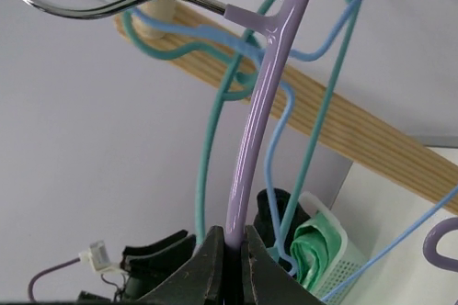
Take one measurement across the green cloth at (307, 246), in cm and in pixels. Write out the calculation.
Physical span ≈ 8.1 cm
Edge pixels: (294, 238), (330, 262)
Span in the image = √((330 - 294)² + (262 - 238)²) = 43 px
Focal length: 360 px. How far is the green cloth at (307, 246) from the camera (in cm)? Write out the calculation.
Depth = focal length × physical span / span in the image = 360 × 8.1 / 43 = 67.8 cm
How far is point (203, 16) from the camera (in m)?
0.288
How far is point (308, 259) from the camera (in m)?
0.681
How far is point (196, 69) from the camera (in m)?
0.292
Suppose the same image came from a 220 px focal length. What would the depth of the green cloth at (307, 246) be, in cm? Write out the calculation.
Depth = focal length × physical span / span in the image = 220 × 8.1 / 43 = 41.4 cm
